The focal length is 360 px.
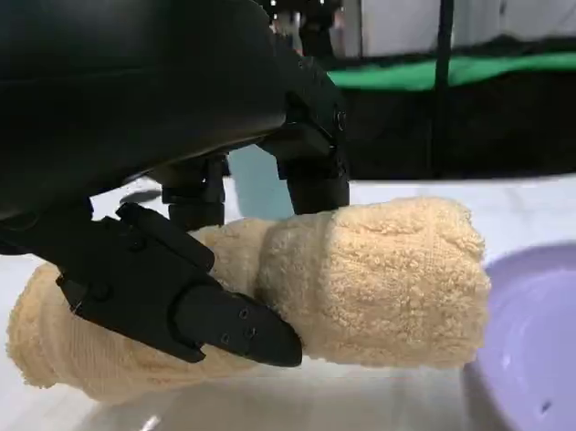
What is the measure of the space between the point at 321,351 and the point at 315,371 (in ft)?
0.306

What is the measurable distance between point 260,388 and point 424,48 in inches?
61.52

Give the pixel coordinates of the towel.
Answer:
(361,281)

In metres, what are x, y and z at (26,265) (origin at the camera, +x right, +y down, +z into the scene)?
(-0.285, 0.055, 0.389)

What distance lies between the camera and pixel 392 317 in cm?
10.6

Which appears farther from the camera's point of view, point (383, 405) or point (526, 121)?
point (526, 121)

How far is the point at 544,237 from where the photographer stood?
29.0 cm

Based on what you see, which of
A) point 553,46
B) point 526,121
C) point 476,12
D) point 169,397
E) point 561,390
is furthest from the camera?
point 476,12

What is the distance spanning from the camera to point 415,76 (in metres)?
0.784

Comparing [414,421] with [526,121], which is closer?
[414,421]

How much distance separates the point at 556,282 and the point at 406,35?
147.0 centimetres

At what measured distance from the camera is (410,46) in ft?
4.746

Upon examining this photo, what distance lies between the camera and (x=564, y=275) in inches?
8.84

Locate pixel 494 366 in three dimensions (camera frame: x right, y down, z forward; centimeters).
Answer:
(10.3, 7.6, 17.6)

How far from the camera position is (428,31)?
1401 mm

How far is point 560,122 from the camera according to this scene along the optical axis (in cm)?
65.2

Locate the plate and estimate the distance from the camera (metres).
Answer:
[534, 354], 0.181 metres

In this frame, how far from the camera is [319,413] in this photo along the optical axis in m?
0.170

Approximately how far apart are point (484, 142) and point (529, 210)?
1.481 feet
